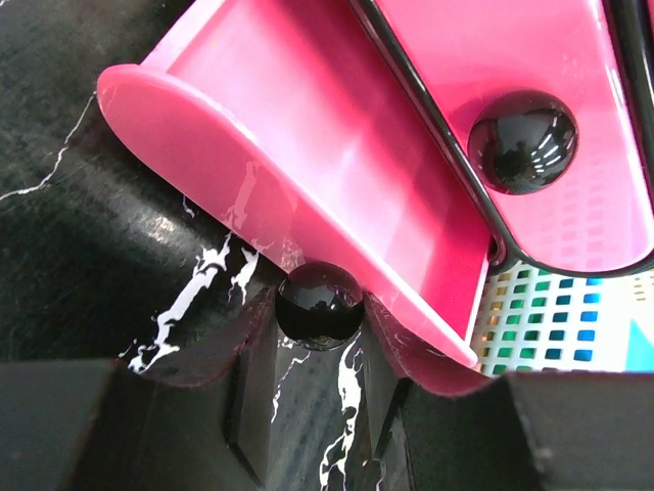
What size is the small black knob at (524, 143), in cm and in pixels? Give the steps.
Physical span ≈ 2.9 cm
Edge pixels: (495, 100), (551, 182)
Apparent span = √((551 - 495)² + (182 - 100)²) = 99 px
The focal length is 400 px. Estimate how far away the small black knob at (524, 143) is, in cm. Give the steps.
Depth = focal length × physical span / apparent span = 400 × 2.9 / 99 = 11.7 cm
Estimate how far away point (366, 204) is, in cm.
18.9
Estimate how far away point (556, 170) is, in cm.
11.4
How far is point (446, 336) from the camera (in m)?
0.16
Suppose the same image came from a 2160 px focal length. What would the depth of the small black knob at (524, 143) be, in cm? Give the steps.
Depth = focal length × physical span / apparent span = 2160 × 2.9 / 99 = 63.3 cm
